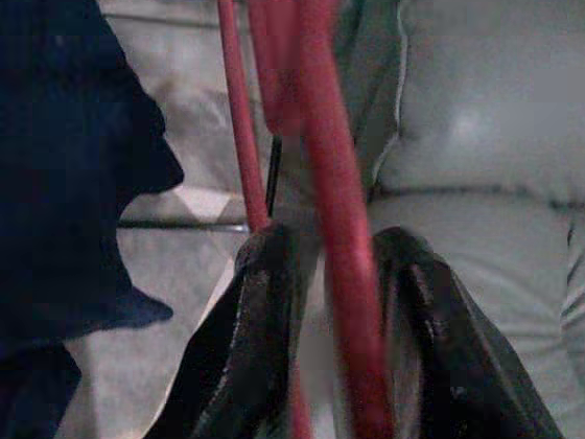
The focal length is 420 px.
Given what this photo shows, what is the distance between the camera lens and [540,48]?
40.6 centimetres

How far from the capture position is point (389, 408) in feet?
0.237

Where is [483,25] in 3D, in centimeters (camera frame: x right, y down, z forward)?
(18.8, -19.1, 40.9)

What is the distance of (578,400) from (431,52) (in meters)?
0.366

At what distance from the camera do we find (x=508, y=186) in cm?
45.3

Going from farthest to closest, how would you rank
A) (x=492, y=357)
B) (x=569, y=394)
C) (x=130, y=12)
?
(x=130, y=12)
(x=569, y=394)
(x=492, y=357)

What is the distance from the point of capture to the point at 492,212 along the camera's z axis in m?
0.437

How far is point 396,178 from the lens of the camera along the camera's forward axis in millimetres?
455

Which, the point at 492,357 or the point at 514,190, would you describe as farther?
the point at 514,190

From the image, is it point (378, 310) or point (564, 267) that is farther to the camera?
point (564, 267)

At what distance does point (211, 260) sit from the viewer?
30.68 inches

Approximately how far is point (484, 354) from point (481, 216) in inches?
16.15

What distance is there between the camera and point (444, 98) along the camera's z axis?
0.401 m

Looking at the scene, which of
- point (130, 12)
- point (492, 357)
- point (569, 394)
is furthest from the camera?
point (130, 12)

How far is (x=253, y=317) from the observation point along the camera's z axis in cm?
6.4

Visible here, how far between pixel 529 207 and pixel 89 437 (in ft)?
2.245

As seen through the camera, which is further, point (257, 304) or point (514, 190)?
point (514, 190)

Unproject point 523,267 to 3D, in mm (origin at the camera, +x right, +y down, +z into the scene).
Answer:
(238, 49, 428)

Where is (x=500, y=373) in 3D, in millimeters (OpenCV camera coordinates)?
(29, 22, 59)

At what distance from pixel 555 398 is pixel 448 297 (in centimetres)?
42.4

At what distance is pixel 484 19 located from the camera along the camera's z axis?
0.411 m

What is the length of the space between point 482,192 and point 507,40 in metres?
0.153

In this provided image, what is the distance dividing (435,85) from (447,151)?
66 millimetres
